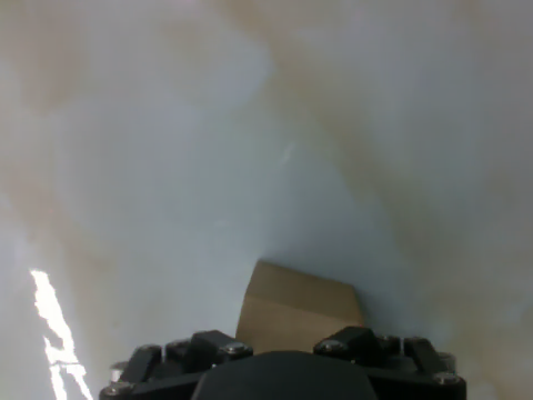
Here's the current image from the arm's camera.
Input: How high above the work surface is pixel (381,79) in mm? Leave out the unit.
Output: 0
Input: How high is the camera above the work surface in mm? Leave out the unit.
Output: 282
